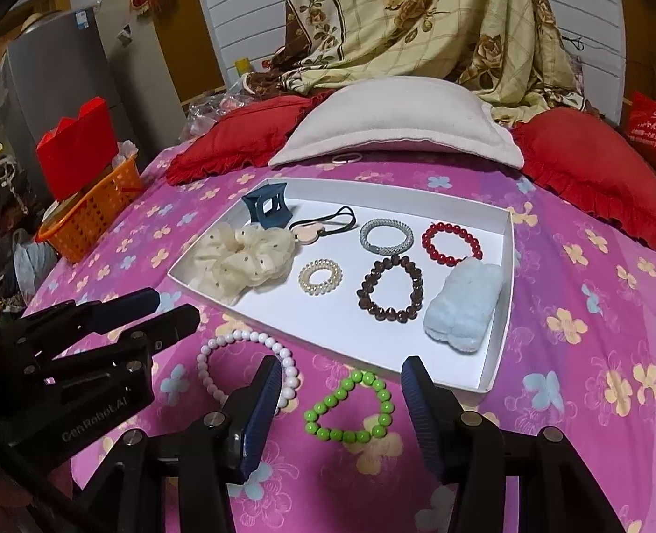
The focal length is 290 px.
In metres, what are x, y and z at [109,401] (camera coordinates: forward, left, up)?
(0.072, 0.079, -0.046)

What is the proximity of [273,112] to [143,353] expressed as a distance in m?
0.574

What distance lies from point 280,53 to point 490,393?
3.750ft

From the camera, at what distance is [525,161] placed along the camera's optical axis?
365 millimetres

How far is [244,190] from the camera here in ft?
1.529

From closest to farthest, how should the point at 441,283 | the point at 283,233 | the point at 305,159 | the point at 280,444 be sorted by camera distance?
1. the point at 280,444
2. the point at 441,283
3. the point at 283,233
4. the point at 305,159

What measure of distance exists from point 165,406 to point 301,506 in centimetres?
15.5

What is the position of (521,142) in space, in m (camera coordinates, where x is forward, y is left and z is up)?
(0.396, -0.341, 0.231)

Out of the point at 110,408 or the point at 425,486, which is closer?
the point at 110,408

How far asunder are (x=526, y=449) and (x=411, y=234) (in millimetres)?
257

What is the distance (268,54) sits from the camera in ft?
3.246

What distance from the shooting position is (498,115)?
0.668 meters

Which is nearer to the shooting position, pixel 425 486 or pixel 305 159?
pixel 425 486

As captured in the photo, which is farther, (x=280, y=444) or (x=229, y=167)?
(x=229, y=167)

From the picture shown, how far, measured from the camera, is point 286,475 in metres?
0.160

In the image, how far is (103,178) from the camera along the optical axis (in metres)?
0.493

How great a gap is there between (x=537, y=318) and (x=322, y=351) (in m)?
0.186

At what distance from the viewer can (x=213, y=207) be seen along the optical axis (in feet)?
1.504

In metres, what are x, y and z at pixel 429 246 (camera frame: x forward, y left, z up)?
(0.279, -0.102, 0.021)

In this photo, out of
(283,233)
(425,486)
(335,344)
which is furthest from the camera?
(283,233)

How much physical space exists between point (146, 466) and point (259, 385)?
1.96 inches

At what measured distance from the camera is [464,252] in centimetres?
27.3

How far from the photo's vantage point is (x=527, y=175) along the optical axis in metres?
0.351
